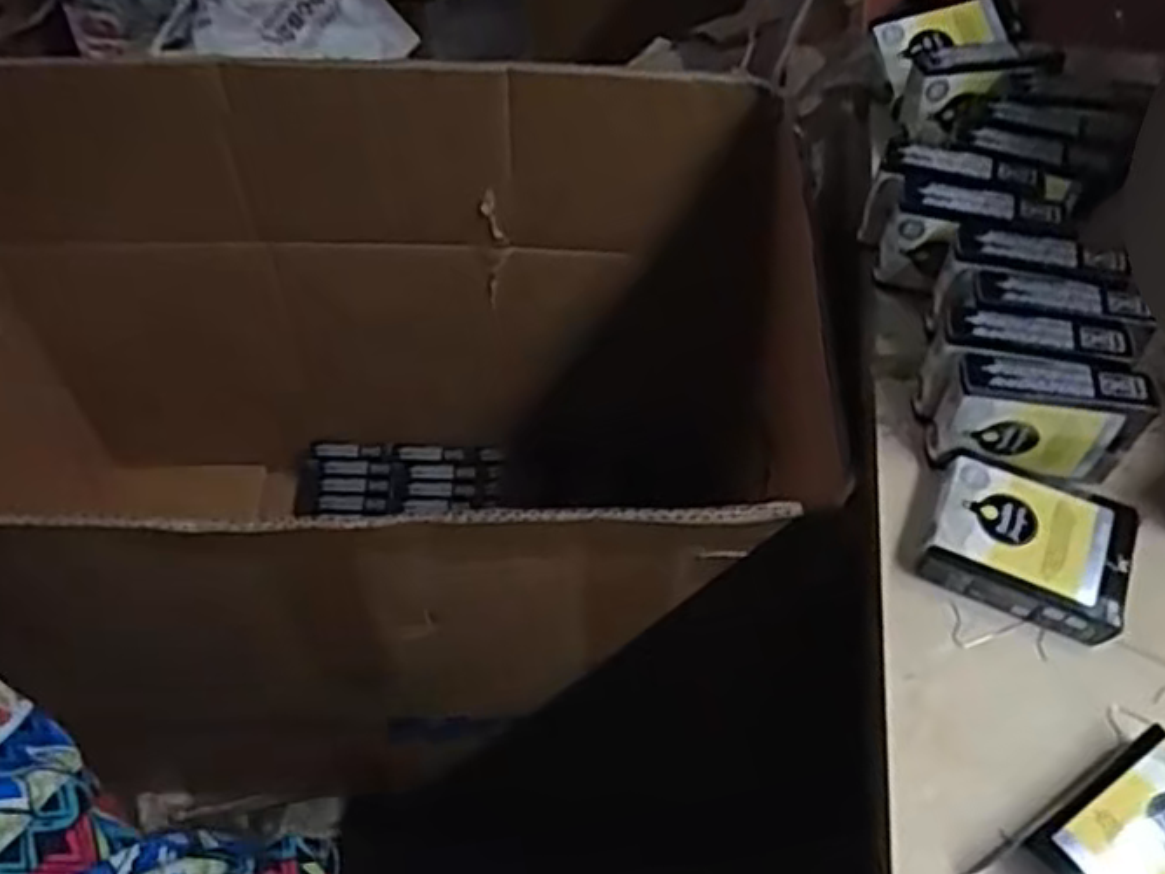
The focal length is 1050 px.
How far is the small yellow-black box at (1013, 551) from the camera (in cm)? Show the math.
Endpoints: (928, 518), (1130, 582)
True size ≈ 8.3 cm
Size in the image = √((1130 - 928)² + (582 - 518)²) = 212 px
Distance from the camera = focal length · true size / size in the image = 1050 · 8.3 / 212 = 41.1 cm
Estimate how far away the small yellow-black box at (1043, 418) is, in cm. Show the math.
Endpoints: (941, 394), (1150, 424)
True size ≈ 8.6 cm
Size in the image = √((1150 - 941)² + (424 - 394)²) = 211 px
Distance from the camera = focal length · true size / size in the image = 1050 · 8.6 / 211 = 42.8 cm
